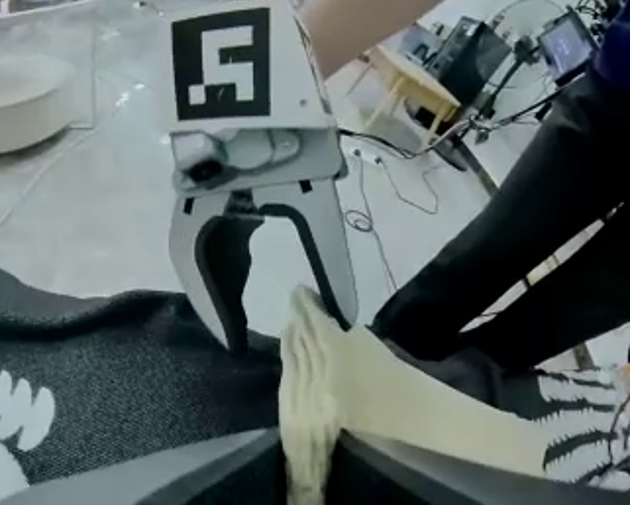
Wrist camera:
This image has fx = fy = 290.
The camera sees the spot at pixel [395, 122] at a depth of 220 cm.
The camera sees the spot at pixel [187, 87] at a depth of 13 cm.
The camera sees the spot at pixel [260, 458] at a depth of 7 cm.
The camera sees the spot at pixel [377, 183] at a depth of 146 cm.
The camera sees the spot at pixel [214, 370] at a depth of 22 cm.
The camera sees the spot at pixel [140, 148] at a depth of 89 cm.
